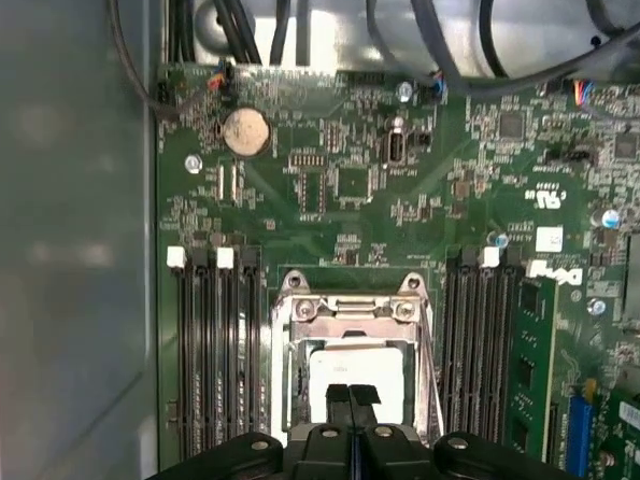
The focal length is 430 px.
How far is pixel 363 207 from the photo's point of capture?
20.0 centimetres

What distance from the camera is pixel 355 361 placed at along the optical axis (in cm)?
19.7

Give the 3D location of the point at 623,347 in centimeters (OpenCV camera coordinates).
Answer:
(15.4, 5.4, 21.3)

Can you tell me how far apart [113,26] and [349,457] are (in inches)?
6.16

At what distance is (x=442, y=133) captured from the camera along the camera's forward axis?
19.9 cm

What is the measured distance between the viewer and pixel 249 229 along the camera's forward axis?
7.78 inches

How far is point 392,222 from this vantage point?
0.660ft

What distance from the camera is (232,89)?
0.192 meters

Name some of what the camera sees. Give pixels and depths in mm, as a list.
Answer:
- socket (353, 310): 198 mm

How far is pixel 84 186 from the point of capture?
133mm

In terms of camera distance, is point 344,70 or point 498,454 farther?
point 344,70

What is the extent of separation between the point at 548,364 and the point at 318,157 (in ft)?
0.439

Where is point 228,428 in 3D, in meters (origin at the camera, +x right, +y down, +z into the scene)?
(-0.043, 0.090, 0.202)

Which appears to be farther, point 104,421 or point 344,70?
point 344,70

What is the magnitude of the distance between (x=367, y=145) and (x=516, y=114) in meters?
0.073

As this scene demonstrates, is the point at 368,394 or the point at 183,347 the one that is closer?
the point at 368,394

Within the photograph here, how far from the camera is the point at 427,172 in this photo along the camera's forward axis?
0.657 feet

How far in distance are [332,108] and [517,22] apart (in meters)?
0.105
